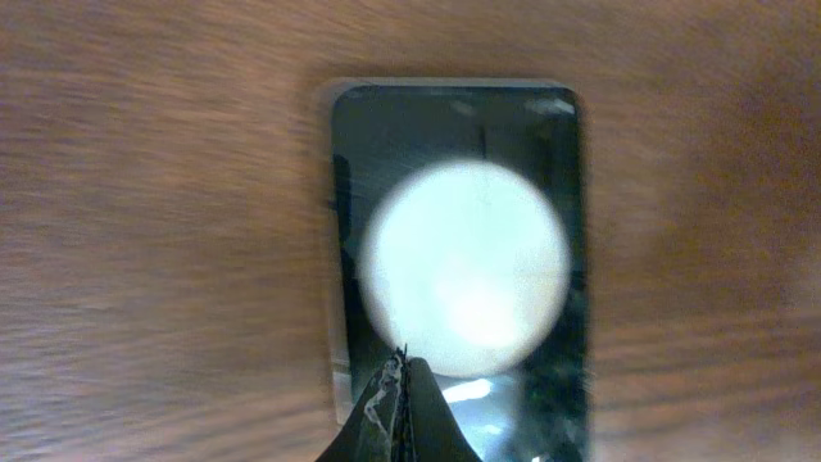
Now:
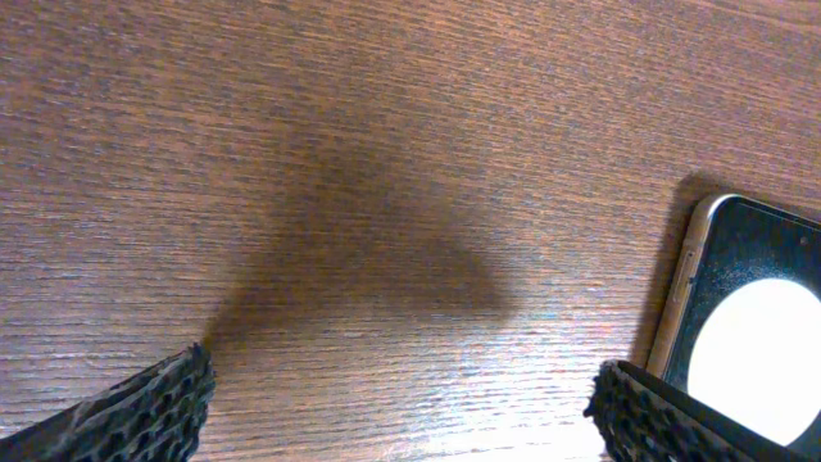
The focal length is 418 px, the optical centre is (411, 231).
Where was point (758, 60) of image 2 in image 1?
out of view
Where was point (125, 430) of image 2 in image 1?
on the gripper
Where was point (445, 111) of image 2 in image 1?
[175, 39]
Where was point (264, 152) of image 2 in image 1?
out of view
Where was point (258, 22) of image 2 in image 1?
out of view
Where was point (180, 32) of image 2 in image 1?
out of view
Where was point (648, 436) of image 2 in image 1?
on the gripper
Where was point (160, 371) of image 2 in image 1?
on the gripper
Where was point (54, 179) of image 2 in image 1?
out of view
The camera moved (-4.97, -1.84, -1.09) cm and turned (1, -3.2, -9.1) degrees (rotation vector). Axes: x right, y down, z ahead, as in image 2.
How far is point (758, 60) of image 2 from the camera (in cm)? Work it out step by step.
Match in image 1: out of view, so can't triangulate
Depth ≈ 12.9 cm
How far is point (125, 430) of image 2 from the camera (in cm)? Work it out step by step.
Match in image 1: it moves with the camera, so can't triangulate
Depth ≈ 6.8 cm
